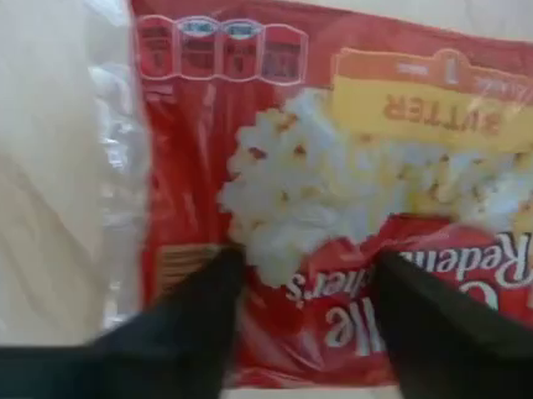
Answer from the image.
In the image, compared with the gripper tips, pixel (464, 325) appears lower.
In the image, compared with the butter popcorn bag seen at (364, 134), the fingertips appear lower.
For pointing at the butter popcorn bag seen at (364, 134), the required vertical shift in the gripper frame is up.
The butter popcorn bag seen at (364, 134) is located 39 millimeters from the end effector's fingertips.
